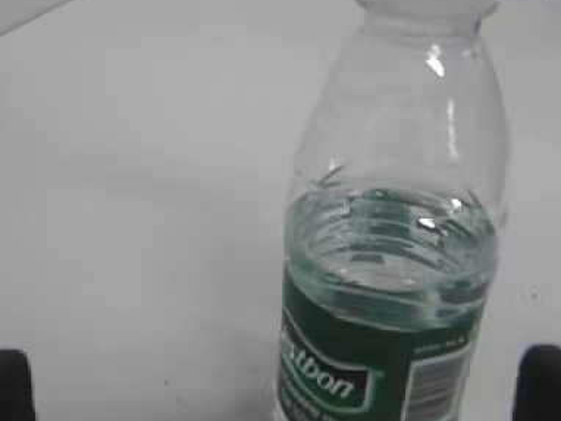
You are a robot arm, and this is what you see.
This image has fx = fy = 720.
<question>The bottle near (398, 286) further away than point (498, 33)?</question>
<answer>No.</answer>
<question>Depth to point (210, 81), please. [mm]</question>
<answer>552</answer>
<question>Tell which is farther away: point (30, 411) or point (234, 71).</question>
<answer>point (234, 71)</answer>
